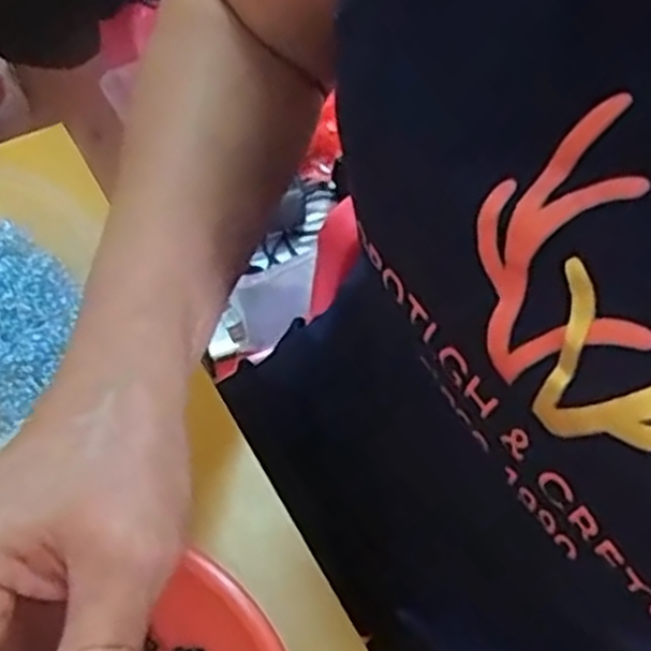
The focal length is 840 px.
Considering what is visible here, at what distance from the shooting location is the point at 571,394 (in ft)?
0.715

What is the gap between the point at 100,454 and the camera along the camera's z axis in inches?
8.66

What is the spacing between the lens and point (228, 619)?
0.329 m

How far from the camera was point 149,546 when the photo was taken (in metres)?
0.212

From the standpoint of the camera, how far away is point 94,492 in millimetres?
213

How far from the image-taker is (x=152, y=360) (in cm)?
25.3

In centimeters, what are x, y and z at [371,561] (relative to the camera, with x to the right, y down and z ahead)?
(2.2, 11.7, 40.3)

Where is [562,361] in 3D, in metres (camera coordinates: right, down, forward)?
(0.059, 0.010, 0.218)

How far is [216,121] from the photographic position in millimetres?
346

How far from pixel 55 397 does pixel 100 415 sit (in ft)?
0.066

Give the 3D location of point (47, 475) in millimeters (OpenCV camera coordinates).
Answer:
(-73, 40, 213)

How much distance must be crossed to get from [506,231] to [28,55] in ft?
2.516

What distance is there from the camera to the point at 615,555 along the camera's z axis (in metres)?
0.231

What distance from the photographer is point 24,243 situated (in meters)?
0.427
